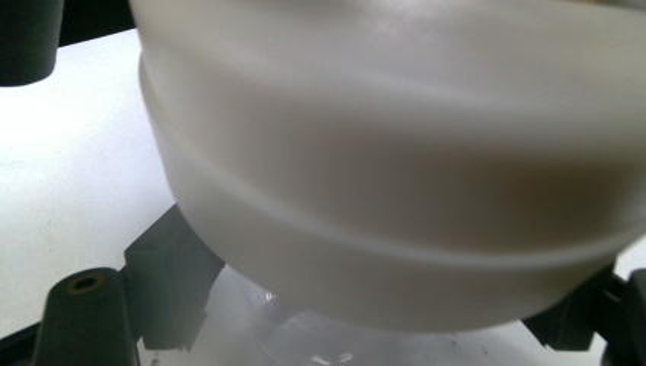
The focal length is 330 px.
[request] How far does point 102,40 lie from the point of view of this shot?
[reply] 380 mm
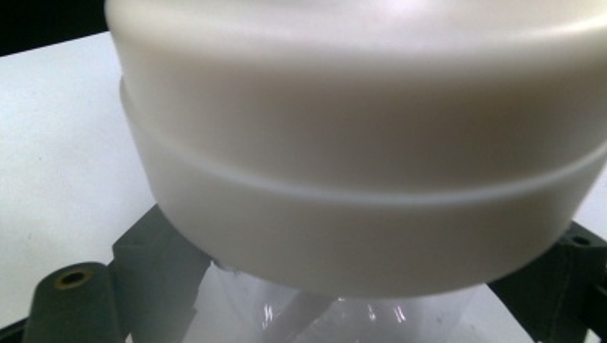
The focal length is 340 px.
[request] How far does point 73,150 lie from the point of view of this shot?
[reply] 216 mm
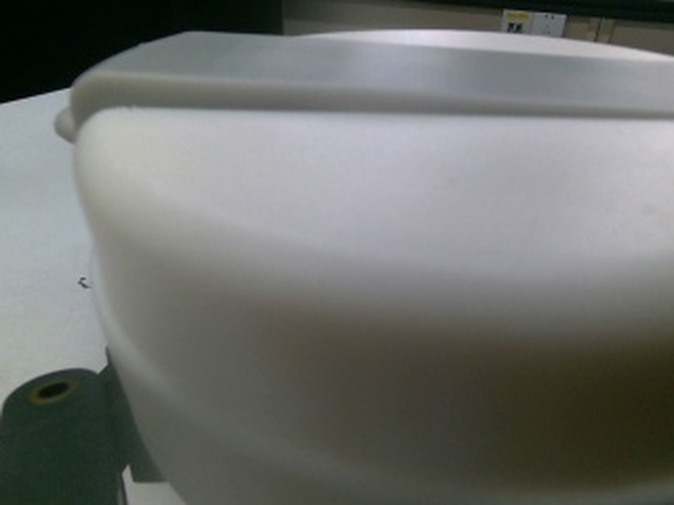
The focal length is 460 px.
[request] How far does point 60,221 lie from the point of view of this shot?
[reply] 298 mm
